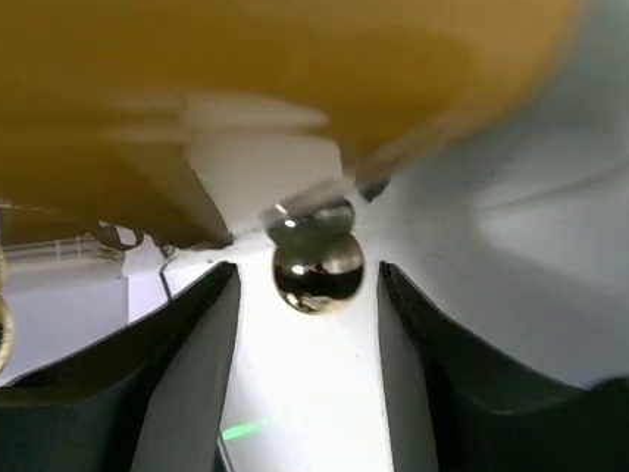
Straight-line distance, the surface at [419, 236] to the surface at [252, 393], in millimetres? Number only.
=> 226
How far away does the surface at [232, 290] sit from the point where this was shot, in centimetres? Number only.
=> 12.9
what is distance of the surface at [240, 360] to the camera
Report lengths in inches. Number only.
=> 15.7
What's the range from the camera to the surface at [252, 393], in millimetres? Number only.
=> 385
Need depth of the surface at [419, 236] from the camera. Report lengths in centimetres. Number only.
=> 19.9
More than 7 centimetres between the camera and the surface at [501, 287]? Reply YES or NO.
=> YES
